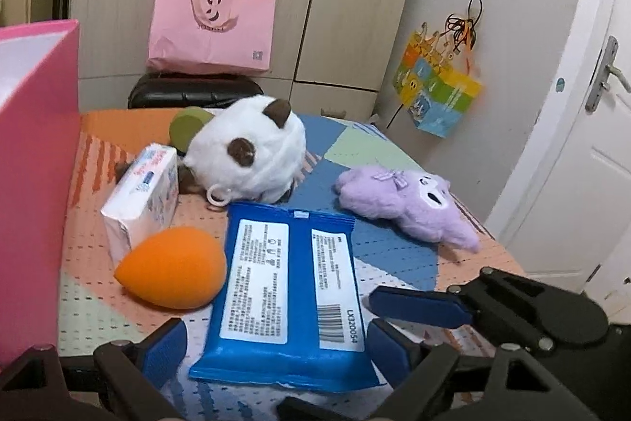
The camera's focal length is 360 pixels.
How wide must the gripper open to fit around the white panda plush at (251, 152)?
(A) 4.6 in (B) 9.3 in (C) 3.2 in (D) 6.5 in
C

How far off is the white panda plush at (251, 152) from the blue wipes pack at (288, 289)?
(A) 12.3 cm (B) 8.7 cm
B

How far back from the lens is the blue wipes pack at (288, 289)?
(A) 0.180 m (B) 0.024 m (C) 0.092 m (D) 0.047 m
A

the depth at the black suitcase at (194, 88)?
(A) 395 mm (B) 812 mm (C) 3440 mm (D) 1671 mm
B

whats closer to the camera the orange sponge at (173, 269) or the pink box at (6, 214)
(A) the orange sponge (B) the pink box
B

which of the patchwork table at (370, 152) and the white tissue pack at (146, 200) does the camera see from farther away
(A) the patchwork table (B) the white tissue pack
A

